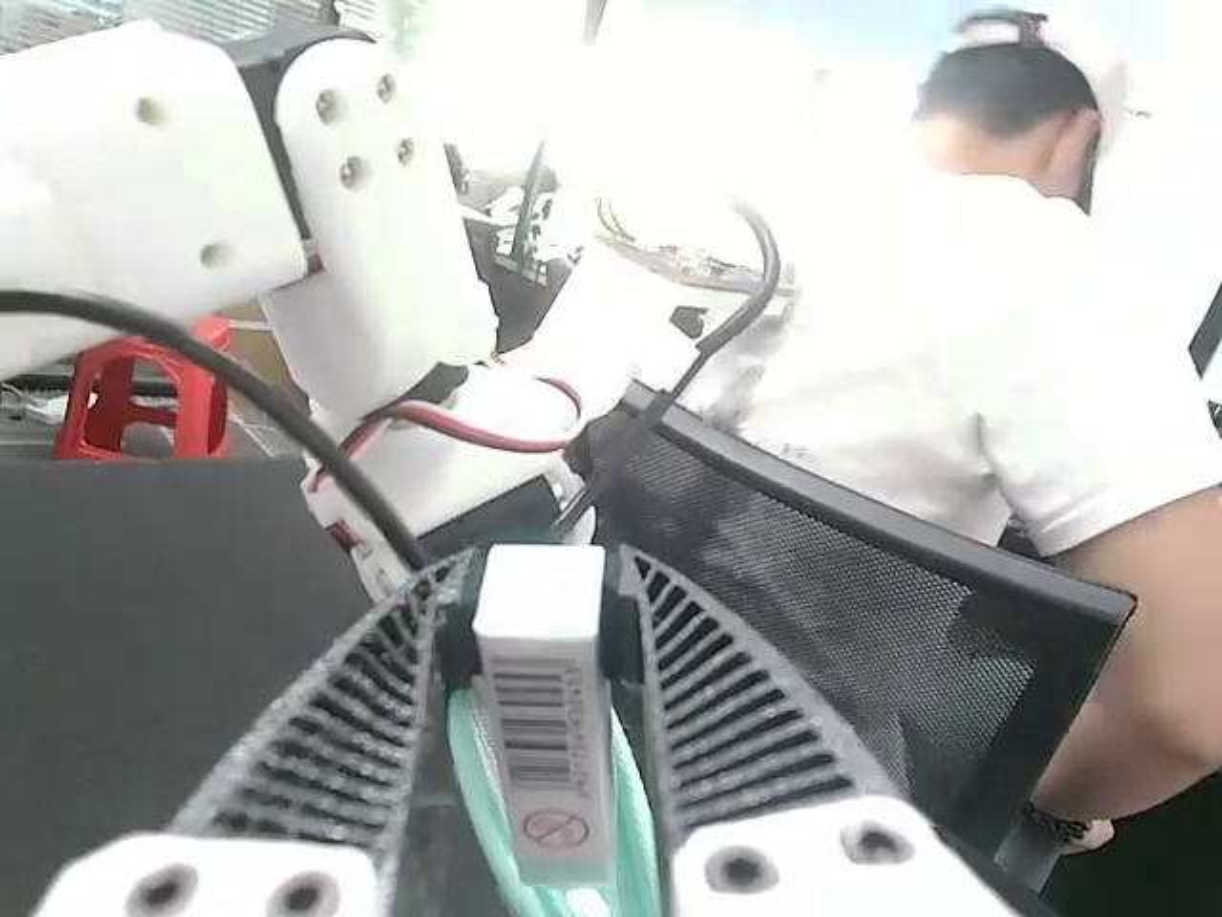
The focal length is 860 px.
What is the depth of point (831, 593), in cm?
64.2
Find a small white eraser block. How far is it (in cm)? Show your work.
Position in the image: (545, 692)
Edges: (489, 718), (609, 713)
Size in the image = √((609 − 489)² + (718 − 713)²) = 120 px
True size ≈ 1.8 cm
Depth = focal length × true size ÷ size in the image = 860 × 1.8 ÷ 120 = 12.9 cm
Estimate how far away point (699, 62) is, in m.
2.725
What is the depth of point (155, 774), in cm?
38.5
